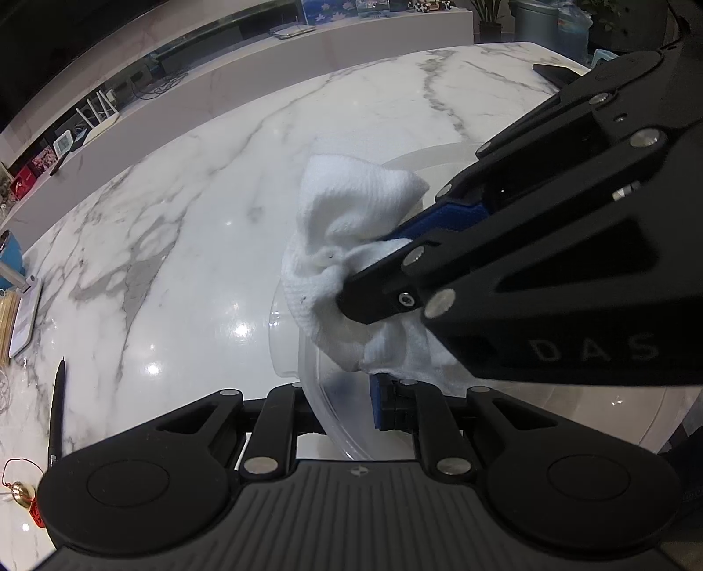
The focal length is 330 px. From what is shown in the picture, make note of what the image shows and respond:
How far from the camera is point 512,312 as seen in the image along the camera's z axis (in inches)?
1.50

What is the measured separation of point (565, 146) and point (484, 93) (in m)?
0.30

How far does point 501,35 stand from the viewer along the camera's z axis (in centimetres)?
107.0

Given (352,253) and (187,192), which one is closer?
(352,253)

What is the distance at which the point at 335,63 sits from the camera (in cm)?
99.5

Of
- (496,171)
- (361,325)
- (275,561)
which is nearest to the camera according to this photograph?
(275,561)

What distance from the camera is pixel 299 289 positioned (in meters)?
0.10

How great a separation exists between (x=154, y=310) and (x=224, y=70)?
1.07 meters

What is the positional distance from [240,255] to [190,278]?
0.133ft

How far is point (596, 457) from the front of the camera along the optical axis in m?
0.05

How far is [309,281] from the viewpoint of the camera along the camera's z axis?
9.6cm

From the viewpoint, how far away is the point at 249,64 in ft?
2.90

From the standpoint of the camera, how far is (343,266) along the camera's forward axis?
0.321ft

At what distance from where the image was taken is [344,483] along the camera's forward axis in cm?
4.9

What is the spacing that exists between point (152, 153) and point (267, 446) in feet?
1.42

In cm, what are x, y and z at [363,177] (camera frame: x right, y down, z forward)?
(0.2, -3.3, 9.1)

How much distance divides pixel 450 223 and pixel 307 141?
229 mm

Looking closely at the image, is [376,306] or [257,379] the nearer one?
[376,306]

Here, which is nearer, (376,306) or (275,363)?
(376,306)

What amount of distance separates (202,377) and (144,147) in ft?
3.90

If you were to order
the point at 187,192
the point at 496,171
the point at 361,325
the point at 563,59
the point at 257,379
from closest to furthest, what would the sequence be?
the point at 496,171 → the point at 361,325 → the point at 257,379 → the point at 187,192 → the point at 563,59

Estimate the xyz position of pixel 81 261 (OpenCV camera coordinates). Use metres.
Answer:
(-0.286, -0.032, 0.249)

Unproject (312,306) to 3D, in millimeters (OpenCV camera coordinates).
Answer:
(-13, 4, 95)
